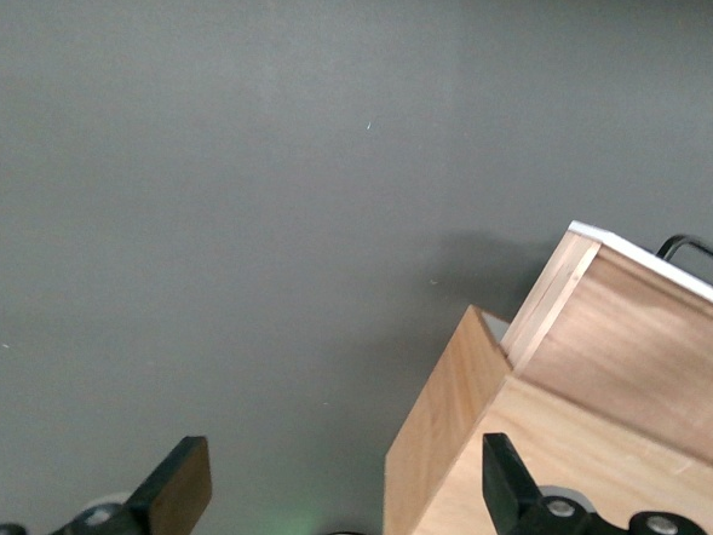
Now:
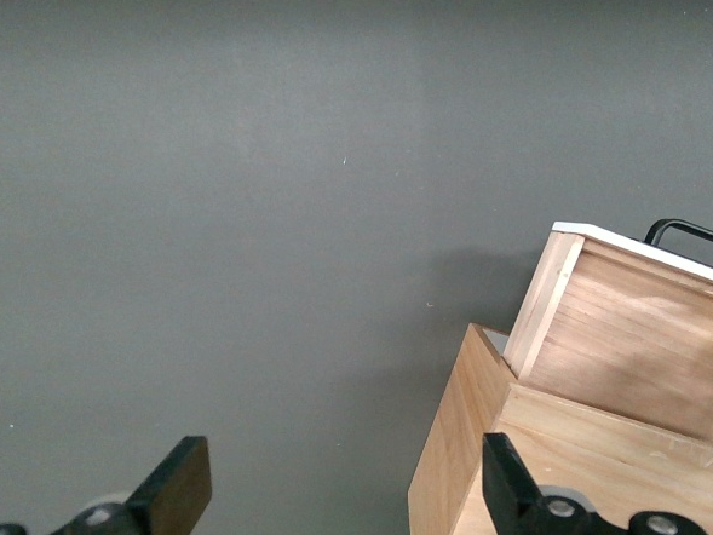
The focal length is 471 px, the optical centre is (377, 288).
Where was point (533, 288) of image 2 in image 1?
[540, 284]
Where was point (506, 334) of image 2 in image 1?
[506, 322]
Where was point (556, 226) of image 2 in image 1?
[572, 227]
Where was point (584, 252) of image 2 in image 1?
[597, 257]
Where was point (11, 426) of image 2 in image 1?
[5, 346]
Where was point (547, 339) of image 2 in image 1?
[547, 336]
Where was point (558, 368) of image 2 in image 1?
[552, 364]
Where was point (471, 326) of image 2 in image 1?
[471, 308]
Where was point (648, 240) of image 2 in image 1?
[661, 253]
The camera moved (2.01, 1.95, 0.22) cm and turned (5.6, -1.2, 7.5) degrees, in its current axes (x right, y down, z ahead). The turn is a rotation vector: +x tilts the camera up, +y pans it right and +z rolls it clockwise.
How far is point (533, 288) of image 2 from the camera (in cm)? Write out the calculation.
Match in image 1: (540, 284)
Lens distortion: small
With the camera's turn undone = (540, 284) rotated by (-5.6, 1.2, -7.5) degrees = (552, 308)
Disparity in y = 308 - 288 = 20 px
Pixels from centre = 308 - 288 = 20 px
Depth = (focal length * move down - pixels from centre * move ahead) / disparity = (471 * 1.95 - 20 * 0.22) / 20 = (918.45 - 4.4) / 20 = 914.05 / 20 = 45.7 cm
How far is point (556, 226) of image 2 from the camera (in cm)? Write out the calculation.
Match in image 1: (572, 227)
Lens distortion: small
With the camera's turn undone = (572, 227) rotated by (-5.6, 1.2, -7.5) degrees = (575, 247)
Disparity in y = 247 - 226 = 21 px
Pixels from centre = 247 - 288 = -41 px
Depth = (focal length * move down - pixels from centre * move ahead) / disparity = (471 * 1.95 - (-41) * 0.22) / 21 = (918.45 - (-9.02)) / 21 = 927.47 / 21 = 44.2 cm
